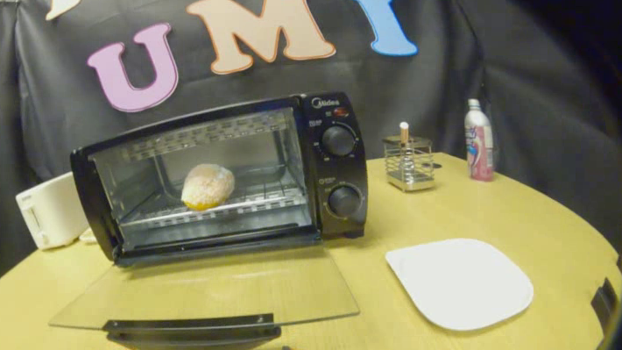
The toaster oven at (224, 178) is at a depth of 34.0cm.
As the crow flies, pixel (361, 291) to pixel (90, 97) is 93.3cm.
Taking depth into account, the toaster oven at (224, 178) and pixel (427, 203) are 34.7cm apart.
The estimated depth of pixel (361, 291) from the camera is 25.6cm.
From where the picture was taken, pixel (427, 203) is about 48.1cm away.
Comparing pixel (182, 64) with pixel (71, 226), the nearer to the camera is pixel (71, 226).
